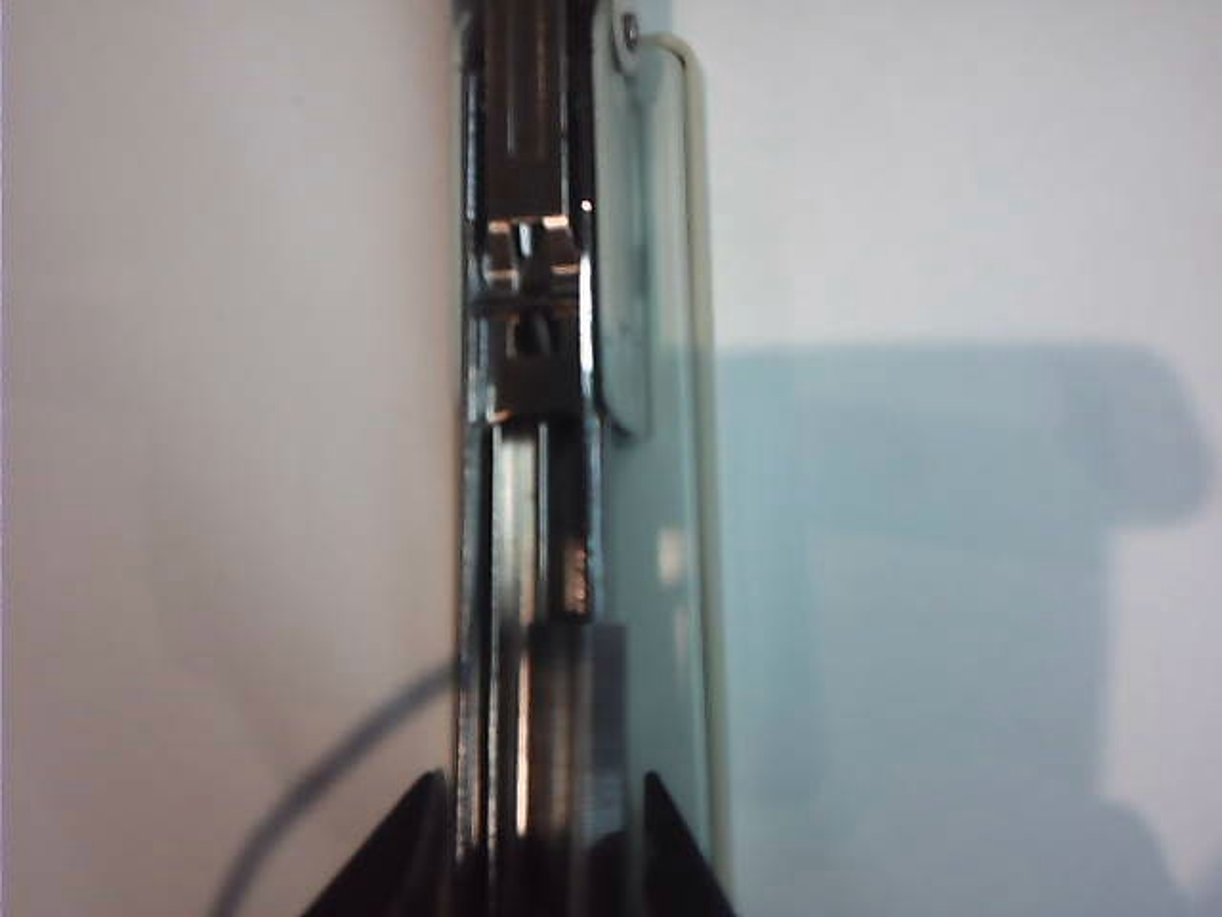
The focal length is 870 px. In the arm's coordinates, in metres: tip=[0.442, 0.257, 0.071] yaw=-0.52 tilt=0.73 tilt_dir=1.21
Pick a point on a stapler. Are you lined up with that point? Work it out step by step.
Stapler: pixel (554, 478)
Going straight down, the gripper lands at: (540, 793)
Gap right in the image ≈ 0.001 m
Gap up in the image ≈ 0.035 m
Image right, in the arm's axes = (cos(yaw), sin(yaw)) = (cos(-0.52), sin(-0.52)) = (0.868, -0.497)
Image up, in the arm's axes = (-sin(yaw), cos(yaw)) = (0.497, 0.868)
Move = gap right × image right + gap up × image up = 0.001 × (0.868, -0.497) + 0.035 × (0.497, 0.868) = (0.018, 0.030) m
Goal = tip + move = (0.442, 0.257) + (0.018, 0.030) = (0.460, 0.287) m
Distance to move = √(0.018² + 0.030²) = 0.035 m
Lined up (within 0.02 m)? 0.035 ≥ 0.02, so no
